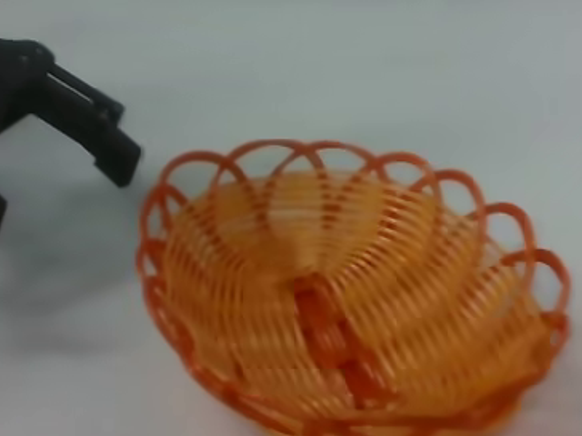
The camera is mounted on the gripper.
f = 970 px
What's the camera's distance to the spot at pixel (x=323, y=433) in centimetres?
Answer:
Roughly 24.2 centimetres.
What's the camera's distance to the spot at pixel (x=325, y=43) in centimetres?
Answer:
Roughly 60.2 centimetres.
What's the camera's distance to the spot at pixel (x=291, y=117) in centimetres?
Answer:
Roughly 50.5 centimetres.
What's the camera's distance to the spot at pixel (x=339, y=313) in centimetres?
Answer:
Roughly 33.6 centimetres.
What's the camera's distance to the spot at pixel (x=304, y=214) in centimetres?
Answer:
Roughly 37.5 centimetres.
